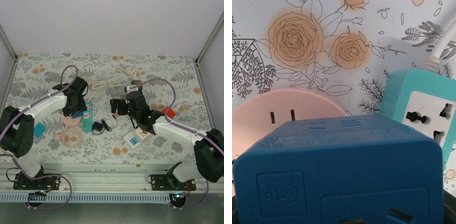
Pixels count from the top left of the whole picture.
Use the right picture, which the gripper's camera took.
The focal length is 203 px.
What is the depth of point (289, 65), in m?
0.151
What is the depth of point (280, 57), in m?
0.150
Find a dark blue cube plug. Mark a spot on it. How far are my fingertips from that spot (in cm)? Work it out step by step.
Where the fingertips would meet: at (343, 184), depth ~ 9.5 cm
Dark blue cube plug: at (341, 168), depth ~ 5.6 cm
Forward = object depth - fingertip depth = 5.6 - 9.5 = -3.9 cm
Right of the fingertips ~ -0.1 cm
Down from the fingertips ~ -1.9 cm
Straight-line distance = sqrt(forward**2 + right**2 + down**2) = sqrt((-3.9)**2 + (-0.1)**2 + (-1.9)**2) = 4.3 cm
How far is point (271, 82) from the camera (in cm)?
15.2
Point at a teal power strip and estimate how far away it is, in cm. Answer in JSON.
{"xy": [425, 99], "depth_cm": 13.3}
